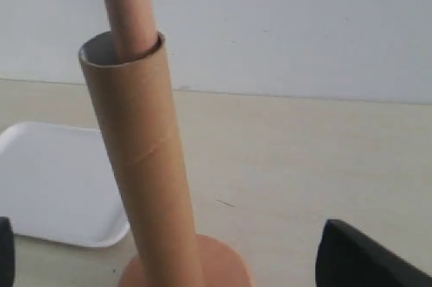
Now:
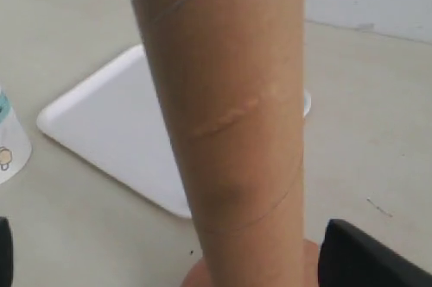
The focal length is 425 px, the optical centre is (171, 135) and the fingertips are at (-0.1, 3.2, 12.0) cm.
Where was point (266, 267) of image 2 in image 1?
[179, 237]
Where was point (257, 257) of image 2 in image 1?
[174, 231]
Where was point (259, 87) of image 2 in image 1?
[164, 132]
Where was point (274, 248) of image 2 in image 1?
[181, 223]
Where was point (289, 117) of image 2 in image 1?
[177, 145]
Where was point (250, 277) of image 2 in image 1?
[171, 247]
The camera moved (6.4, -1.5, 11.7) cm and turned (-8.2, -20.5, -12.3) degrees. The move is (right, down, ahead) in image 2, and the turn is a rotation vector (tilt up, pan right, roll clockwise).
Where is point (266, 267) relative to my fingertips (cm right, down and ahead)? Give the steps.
Match in image 1: (179, 237)
Lens distortion: small
With the camera's turn undone = (179, 237) rotated by (8.2, 20.5, 12.3) degrees = (319, 195)
Disparity in y = 195 - 267 = -72 px
Pixels from centre = 195 - 135 = 60 px
Depth = (focal length × move down - pixels from centre × move ahead) / disparity = (425 × (-1.5) - 60 × 11.7) / (-72) = (-637.5 - 702) / (-72) = -1339.5 / (-72) = 18.6 cm
Right of the camera = (x - centre x) × depth / focal length = (266 - 171) × 18.6 / 425 = 4.2 cm
Down from the camera = (y - centre y) × depth / focal length = (267 - 135) × 18.6 / 425 = 5.8 cm
Offset = (right, down, depth) - fingertips = (4.2, 5.8, 18.6) - (-0.1, 3.2, 12.0) = (4.3, 2.6, 6.6) cm
Is that point where the fingertips would close? no
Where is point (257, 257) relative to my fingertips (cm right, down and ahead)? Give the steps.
Match in image 1: (174, 231)
Lens distortion: small
With the camera's turn undone = (174, 231) rotated by (8.2, 20.5, 12.3) degrees = (315, 188)
Disparity in y = 188 - 257 = -69 px
Pixels from centre = 188 - 135 = 53 px
Depth = (focal length × move down - pixels from centre × move ahead) / disparity = (425 × (-1.5) - 53 × 11.7) / (-69) = (-637.5 - 620.1) / (-69) = -1257.6 / (-69) = 18.2 cm
Right of the camera = (x - centre x) × depth / focal length = (257 - 171) × 18.2 / 425 = 3.7 cm
Down from the camera = (y - centre y) × depth / focal length = (257 - 135) × 18.2 / 425 = 5.2 cm
Offset = (right, down, depth) - fingertips = (3.7, 5.2, 18.2) - (-0.1, 3.2, 12.0) = (3.8, 2.0, 6.2) cm
Is that point where the fingertips would close? no
